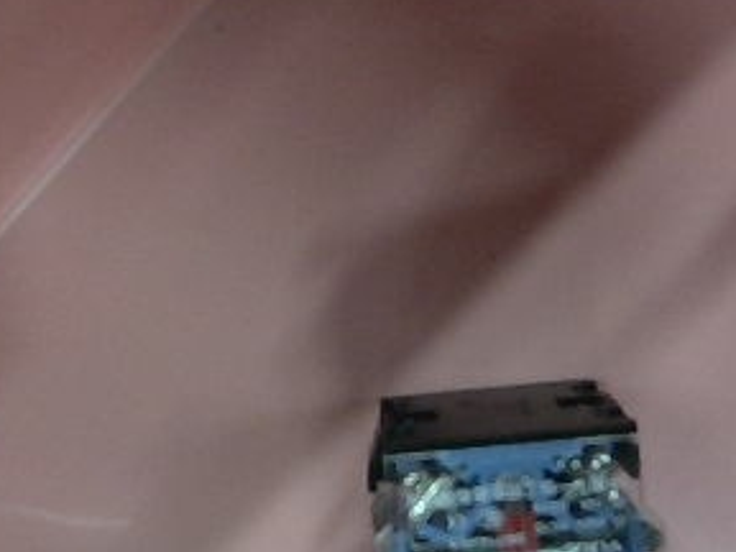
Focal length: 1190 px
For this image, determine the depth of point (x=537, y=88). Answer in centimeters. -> 17.1 cm.
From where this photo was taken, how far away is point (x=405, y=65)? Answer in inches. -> 6.7 in.
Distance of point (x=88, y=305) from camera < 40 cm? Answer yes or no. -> Yes.
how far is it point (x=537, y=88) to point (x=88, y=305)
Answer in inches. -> 2.9 in.
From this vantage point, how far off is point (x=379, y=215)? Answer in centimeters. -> 17.4 cm.
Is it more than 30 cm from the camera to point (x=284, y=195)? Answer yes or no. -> No.
